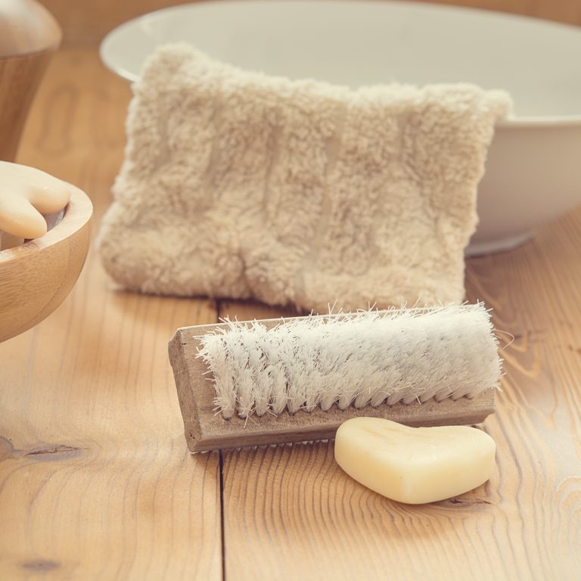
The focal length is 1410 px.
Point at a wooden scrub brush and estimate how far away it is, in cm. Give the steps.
Location: (333, 374)
Endpoints: (178, 389), (498, 358)
Span in the image = sqrt((498 - 178)^2 + (389 - 358)^2) = 321 px
Real span: about 9.8 cm
Depth = focal length * real span / span in the image = 1410 * 9.8 / 321 = 43.0 cm
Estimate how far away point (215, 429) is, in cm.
42.3
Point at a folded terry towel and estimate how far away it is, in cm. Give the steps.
Location: (296, 187)
Endpoints: (115, 184), (475, 190)
Span in the image = sqrt((475 - 115)^2 + (190 - 184)^2) = 360 px
Real span: about 13.5 cm
Depth = focal length * real span / span in the image = 1410 * 13.5 / 360 = 52.9 cm
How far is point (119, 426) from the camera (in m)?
0.450
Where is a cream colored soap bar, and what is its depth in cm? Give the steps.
Location: (414, 458)
Endpoints: (335, 451), (492, 466)
Span in the image = sqrt((492 - 335)^2 + (466 - 451)^2) = 158 px
Real span: about 4.7 cm
Depth = focal length * real span / span in the image = 1410 * 4.7 / 158 = 41.9 cm
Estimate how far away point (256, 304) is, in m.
0.547
